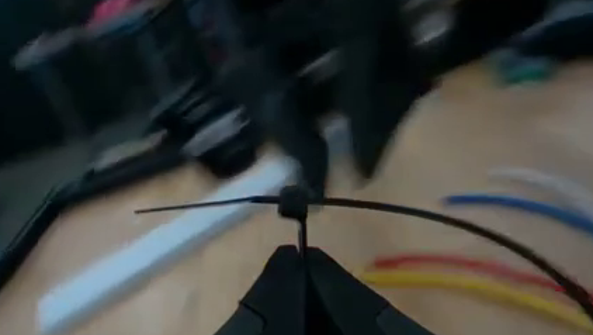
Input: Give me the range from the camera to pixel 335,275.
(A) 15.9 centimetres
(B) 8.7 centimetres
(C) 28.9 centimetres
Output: (B) 8.7 centimetres
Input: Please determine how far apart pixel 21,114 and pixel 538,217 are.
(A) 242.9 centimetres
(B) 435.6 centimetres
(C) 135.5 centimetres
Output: (B) 435.6 centimetres
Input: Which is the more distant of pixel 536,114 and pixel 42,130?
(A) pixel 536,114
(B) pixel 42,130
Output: (B) pixel 42,130
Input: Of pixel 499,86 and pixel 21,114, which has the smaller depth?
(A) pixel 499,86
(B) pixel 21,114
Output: (A) pixel 499,86
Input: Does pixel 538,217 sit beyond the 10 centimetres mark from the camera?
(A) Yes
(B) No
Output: (A) Yes
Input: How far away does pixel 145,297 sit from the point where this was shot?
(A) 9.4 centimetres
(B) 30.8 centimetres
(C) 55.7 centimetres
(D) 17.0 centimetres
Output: (B) 30.8 centimetres
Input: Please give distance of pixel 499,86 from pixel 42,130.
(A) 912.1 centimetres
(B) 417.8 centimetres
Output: (B) 417.8 centimetres
